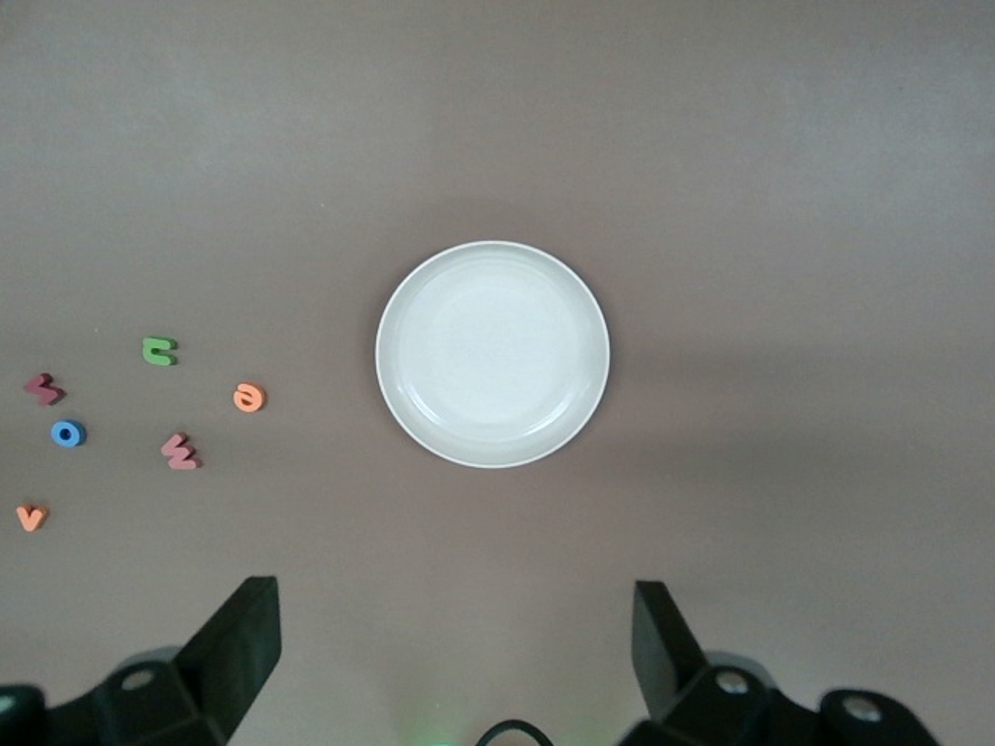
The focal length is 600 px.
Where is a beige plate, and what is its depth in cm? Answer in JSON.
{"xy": [492, 352], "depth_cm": 53.2}
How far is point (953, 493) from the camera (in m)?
0.572
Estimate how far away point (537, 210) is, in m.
0.506
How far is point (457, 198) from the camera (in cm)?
50.3
